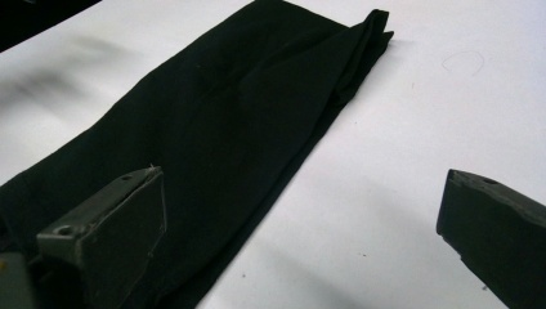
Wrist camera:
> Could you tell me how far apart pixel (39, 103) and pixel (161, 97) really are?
0.18 metres
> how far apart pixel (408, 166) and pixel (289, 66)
0.13 metres
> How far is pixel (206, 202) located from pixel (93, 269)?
0.13 metres
